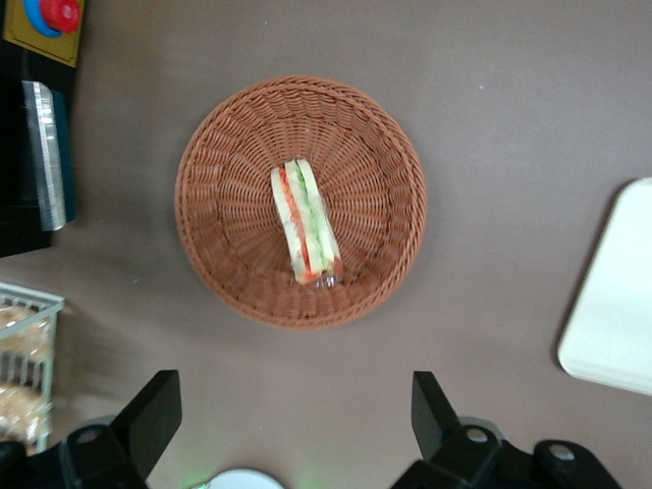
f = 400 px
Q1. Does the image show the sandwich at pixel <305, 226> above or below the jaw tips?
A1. above

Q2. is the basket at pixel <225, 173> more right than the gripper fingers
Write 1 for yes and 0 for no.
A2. 0

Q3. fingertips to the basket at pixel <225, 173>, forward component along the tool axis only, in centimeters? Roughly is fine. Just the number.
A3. 36

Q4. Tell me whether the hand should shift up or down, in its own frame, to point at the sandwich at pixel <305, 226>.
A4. up

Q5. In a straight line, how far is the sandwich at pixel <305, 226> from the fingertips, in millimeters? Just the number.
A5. 264

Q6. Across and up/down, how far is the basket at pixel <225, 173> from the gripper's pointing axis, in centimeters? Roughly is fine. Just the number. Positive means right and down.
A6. (-12, -9)

